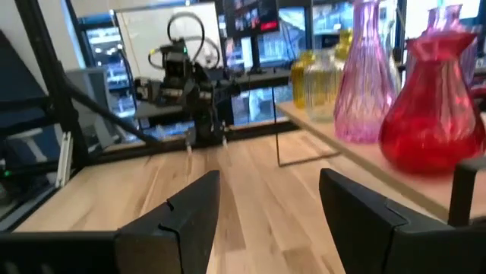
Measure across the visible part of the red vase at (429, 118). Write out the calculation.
True span ≈ 10.1 cm
Opposite edges: (421, 38), (436, 174)
Span in the image = √((436 − 421)² + (174 − 38)²) = 137 px
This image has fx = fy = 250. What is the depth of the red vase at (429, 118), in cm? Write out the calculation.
Distance = focal length × true span ÷ span in the image = 250 × 10.1 ÷ 137 = 18.4 cm
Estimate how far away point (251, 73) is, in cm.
126.2
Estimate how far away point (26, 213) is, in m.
0.500
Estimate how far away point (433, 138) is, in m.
0.175
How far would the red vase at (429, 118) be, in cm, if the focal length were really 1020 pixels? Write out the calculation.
Distance = focal length × true span ÷ span in the image = 1020 × 10.1 ÷ 137 = 75.2 cm
